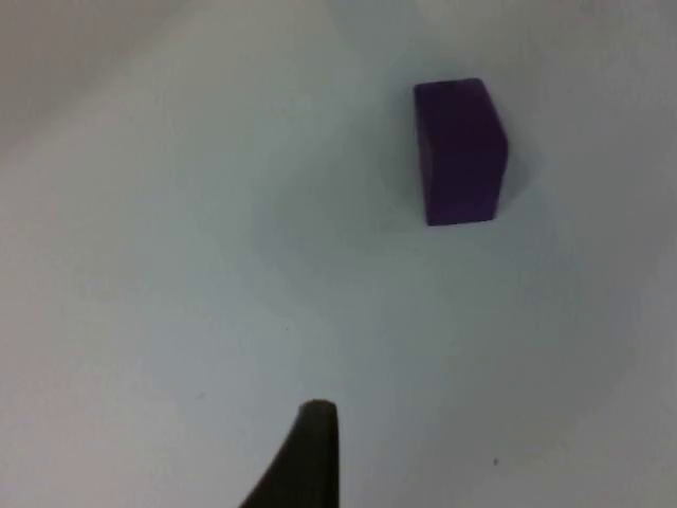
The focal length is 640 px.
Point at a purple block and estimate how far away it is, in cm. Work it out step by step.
Pixel: (461, 137)
Opposite edges: (457, 80), (470, 221)
Apparent size = sqrt((470 - 457)^2 + (221 - 80)^2) = 142 px
True size: about 5.7 cm
Distance = focal length * true size / apparent size = 640 * 5.7 / 142 = 25.7 cm
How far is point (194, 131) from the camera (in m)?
0.259
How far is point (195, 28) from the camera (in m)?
0.257
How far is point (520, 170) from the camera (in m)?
0.271
